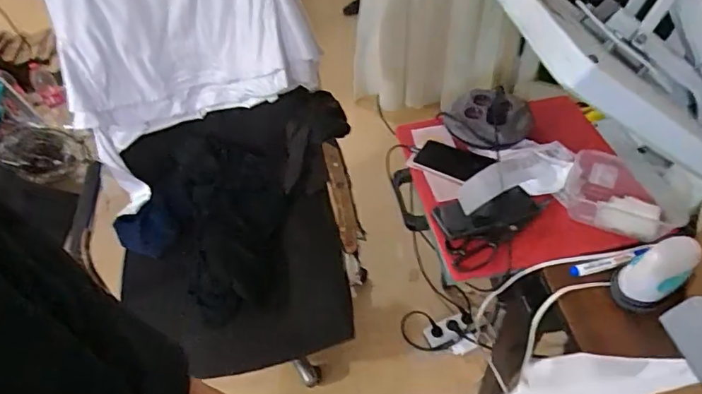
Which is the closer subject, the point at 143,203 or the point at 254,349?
the point at 254,349

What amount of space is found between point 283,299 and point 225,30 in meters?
0.684

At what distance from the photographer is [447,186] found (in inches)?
35.73

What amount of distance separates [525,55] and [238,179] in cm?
140.7

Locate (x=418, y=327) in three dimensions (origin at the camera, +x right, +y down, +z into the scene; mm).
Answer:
(210, 408, 1532)

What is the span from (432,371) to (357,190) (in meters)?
0.768

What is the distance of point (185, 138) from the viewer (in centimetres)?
132.5

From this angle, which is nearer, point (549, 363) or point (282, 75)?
point (549, 363)

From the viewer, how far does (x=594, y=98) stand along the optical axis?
58.0 cm

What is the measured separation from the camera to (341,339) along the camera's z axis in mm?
1170

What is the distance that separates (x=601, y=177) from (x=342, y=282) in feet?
2.157

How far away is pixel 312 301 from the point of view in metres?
1.260

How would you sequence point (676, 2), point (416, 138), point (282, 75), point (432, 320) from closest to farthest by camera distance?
point (676, 2), point (416, 138), point (282, 75), point (432, 320)

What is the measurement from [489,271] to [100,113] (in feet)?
3.116

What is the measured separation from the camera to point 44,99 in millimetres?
2350

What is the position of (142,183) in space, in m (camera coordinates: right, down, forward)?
(-0.573, -0.036, 1.334)

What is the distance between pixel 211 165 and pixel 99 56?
381 millimetres

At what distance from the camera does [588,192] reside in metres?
0.877

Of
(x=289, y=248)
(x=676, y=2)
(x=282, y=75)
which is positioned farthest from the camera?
(x=289, y=248)

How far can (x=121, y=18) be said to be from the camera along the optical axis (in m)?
1.094

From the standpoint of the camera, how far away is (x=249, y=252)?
1.335 meters

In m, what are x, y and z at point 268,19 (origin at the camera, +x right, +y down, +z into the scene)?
(-0.189, -0.408, 1.124)

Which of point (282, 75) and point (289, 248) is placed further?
point (289, 248)
